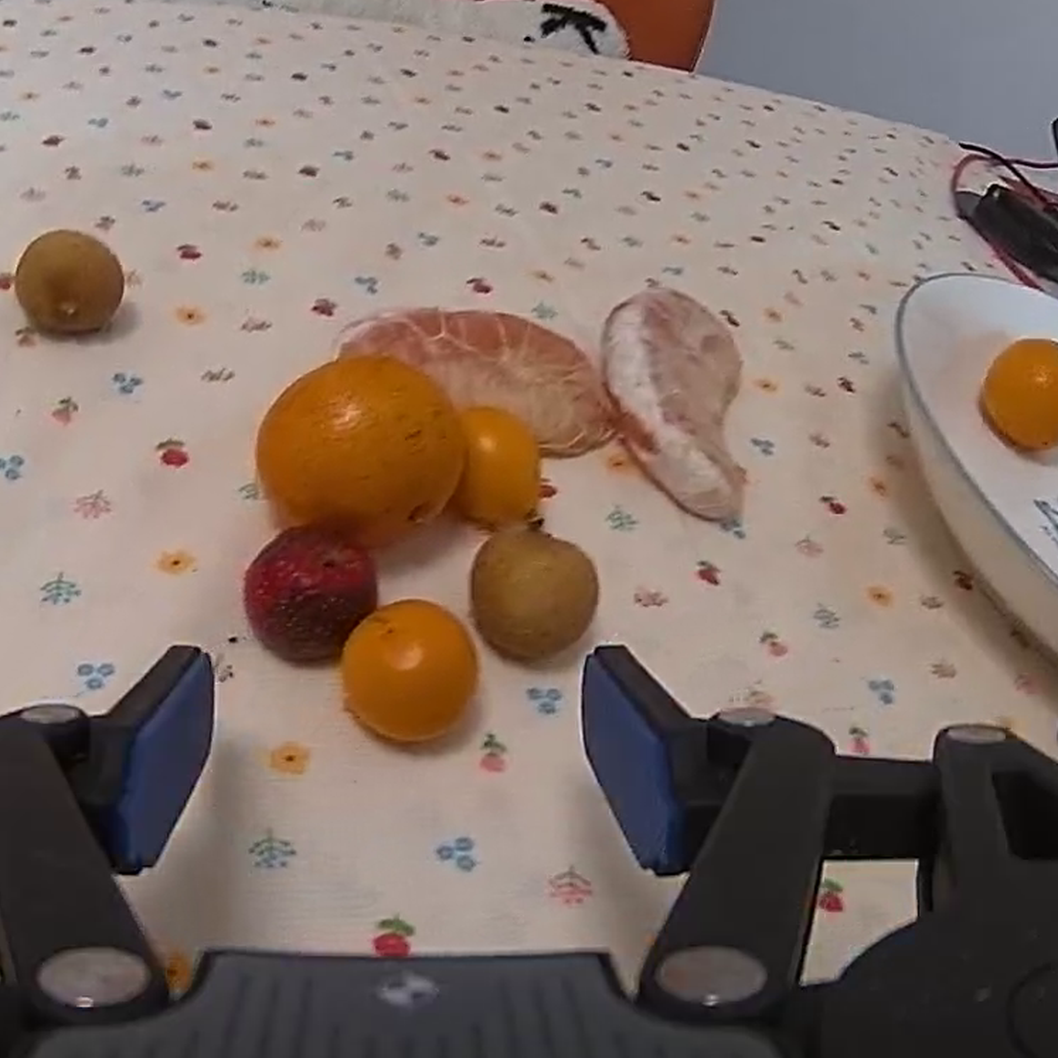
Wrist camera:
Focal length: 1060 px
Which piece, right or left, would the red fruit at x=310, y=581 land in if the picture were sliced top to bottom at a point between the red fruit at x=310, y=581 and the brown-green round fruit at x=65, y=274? right
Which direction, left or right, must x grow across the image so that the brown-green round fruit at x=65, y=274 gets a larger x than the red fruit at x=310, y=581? left
